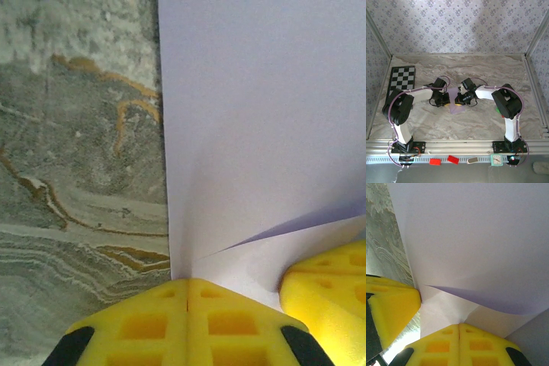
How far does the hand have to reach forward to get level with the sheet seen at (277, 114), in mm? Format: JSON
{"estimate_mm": 12}
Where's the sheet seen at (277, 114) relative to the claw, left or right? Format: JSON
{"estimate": "right"}
